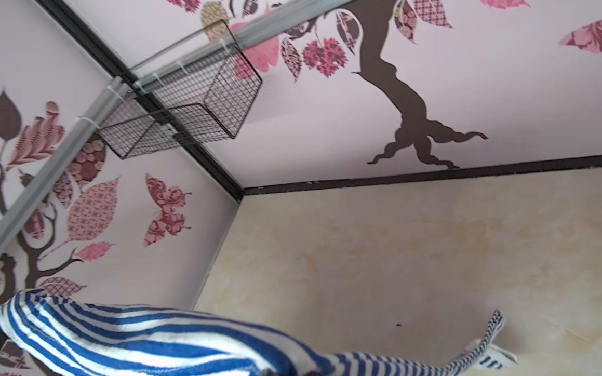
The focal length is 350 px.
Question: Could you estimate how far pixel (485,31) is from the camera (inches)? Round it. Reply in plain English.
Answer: Pixel (485,31) lies at roughly 21 in from the camera.

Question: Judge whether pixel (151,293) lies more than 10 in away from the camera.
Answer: Yes

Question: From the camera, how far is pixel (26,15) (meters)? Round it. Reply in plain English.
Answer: Pixel (26,15) sits 0.69 m from the camera.

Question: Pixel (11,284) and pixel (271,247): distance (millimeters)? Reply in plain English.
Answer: The direct distance between pixel (11,284) and pixel (271,247) works out to 529 mm.

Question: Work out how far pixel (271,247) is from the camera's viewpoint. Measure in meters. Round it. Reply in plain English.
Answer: The depth of pixel (271,247) is 0.88 m.

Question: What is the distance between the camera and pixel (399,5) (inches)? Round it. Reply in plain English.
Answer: The distance between the lens and pixel (399,5) is 21 in.

